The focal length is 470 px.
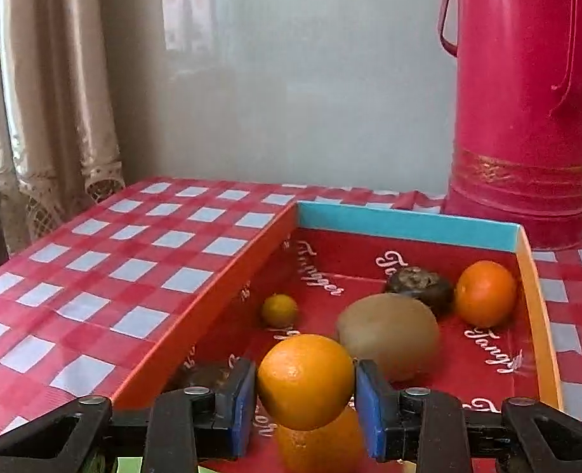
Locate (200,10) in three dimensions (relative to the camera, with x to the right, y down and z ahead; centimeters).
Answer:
(-12.0, -29.7, 56.6)

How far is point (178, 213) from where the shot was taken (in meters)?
0.499

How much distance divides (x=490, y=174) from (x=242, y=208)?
255 mm

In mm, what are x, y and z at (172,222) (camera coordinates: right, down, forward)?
(-121, -15, 475)

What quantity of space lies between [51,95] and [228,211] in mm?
319

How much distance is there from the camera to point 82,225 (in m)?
0.483

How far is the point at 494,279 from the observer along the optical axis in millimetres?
273

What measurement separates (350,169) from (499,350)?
35.7 cm

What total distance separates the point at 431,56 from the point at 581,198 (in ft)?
0.764

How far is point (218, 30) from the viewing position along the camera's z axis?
1.872ft

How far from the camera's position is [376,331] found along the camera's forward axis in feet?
0.769

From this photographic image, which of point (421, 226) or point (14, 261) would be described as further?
point (14, 261)

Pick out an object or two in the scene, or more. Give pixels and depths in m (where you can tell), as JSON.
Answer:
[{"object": "red cardboard box", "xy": [535, 301], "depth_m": 0.223}, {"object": "kiwi", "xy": [387, 337], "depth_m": 0.232}, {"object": "tall red thermos", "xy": [519, 53], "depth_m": 0.333}, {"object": "dark fruit", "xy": [419, 285]}, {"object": "small yellow fruit", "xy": [278, 309], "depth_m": 0.292}]

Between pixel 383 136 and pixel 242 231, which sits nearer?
pixel 242 231

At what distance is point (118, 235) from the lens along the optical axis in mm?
452

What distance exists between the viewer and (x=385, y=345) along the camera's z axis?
0.231m

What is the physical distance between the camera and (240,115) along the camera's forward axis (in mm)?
606

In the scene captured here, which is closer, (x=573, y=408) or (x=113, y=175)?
(x=573, y=408)
